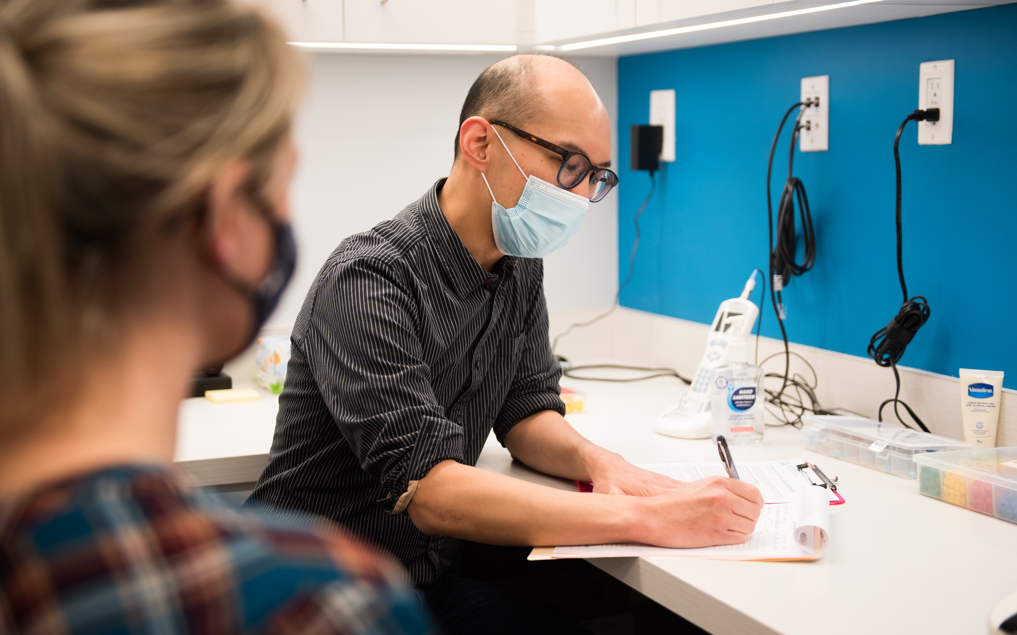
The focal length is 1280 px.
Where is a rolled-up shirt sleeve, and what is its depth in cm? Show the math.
Location: (377, 376)
Edge pixels: (341, 262), (408, 502)
Span in pixels = √((408 - 341)² + (502 - 262)²) = 249 px
Real span ≈ 31.5 cm
Distance = focal length · real span / span in pixels = 1280 · 31.5 / 249 = 161.9 cm
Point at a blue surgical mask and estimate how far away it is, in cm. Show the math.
Location: (536, 217)
Edge pixels: (491, 223), (589, 205)
Span in pixels = √((589 - 491)² + (223 - 205)²) = 100 px
Real span ≈ 14.0 cm
Distance = focal length · real span / span in pixels = 1280 · 14.0 / 100 = 179.2 cm
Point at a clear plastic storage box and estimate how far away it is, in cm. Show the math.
Location: (873, 443)
Edge pixels: (801, 429), (968, 447)
Span in pixels = √((968 - 801)² + (447 - 429)²) = 168 px
Real span ≈ 24.1 cm
Distance = focal length · real span / span in pixels = 1280 · 24.1 / 168 = 183.6 cm
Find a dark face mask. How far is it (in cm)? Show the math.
Location: (270, 281)
Edge pixels: (231, 358), (289, 224)
Span in pixels = √((289 - 231)² + (358 - 224)²) = 146 px
Real span ≈ 12.5 cm
Distance = focal length · real span / span in pixels = 1280 · 12.5 / 146 = 109.6 cm
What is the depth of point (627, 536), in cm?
154.9
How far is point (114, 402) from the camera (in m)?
1.013
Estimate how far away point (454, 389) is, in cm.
184.1
